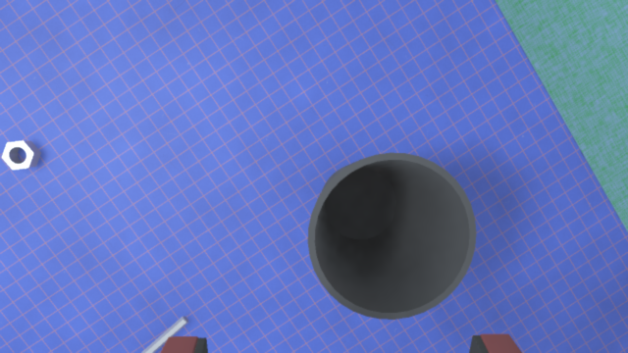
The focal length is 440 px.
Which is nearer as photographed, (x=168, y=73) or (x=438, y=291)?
(x=438, y=291)

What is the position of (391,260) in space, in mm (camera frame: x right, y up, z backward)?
(43, -46, -242)

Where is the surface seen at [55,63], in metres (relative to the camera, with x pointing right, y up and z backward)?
(-0.156, 0.068, -0.263)

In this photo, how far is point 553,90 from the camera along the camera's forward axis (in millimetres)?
1008

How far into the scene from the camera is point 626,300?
0.975 ft

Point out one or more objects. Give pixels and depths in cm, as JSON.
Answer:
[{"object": "cup", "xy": [392, 235], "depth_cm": 26.6}, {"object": "nut", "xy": [14, 158], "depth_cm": 26.4}]

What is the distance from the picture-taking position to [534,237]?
0.950 feet

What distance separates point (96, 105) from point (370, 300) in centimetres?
19.9

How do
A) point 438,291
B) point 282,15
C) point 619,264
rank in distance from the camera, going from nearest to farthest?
1. point 438,291
2. point 282,15
3. point 619,264

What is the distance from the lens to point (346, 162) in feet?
0.91

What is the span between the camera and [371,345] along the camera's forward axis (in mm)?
291

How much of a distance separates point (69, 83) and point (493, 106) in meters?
0.26

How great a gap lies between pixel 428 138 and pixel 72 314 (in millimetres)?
253

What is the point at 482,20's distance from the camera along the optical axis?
273mm

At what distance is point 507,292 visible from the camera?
0.29m

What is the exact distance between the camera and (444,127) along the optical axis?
0.916ft

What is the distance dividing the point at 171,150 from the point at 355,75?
4.88 inches

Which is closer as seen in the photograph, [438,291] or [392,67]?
[438,291]
